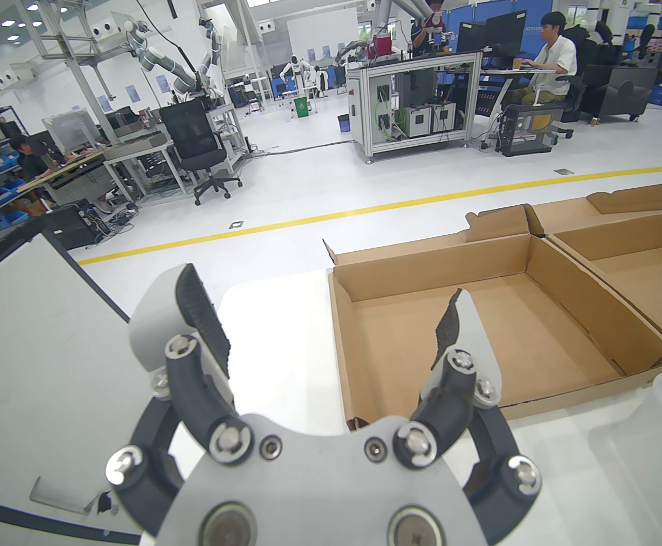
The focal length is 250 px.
Question: Say the depth of the point at (508,123). No need to be exact.
Answer: 8 ft

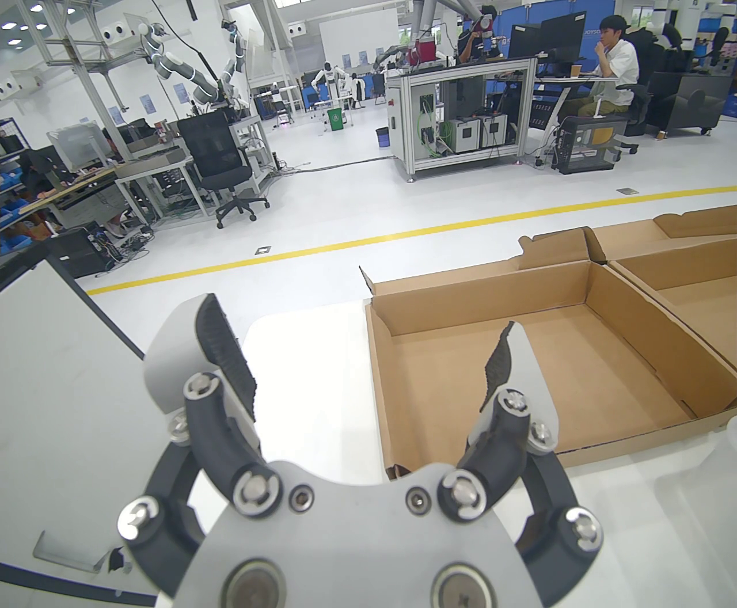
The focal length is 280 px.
Question: Say the depth of the point at (80,210). No need to be exact.
Answer: 9 ft

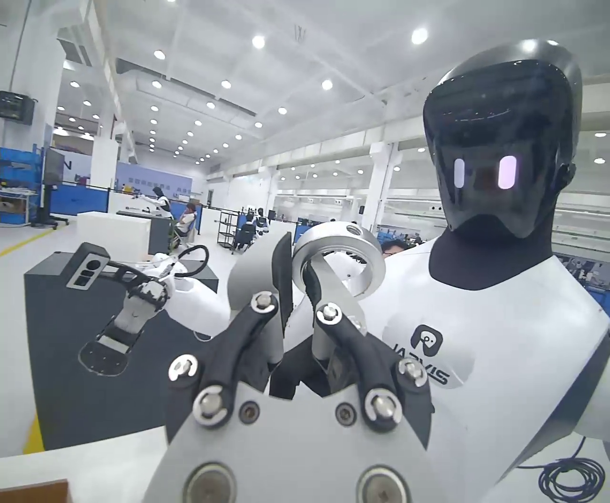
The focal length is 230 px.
Question: Say the depth of the point at (265,18). No need to be exact.
Answer: 11 ft

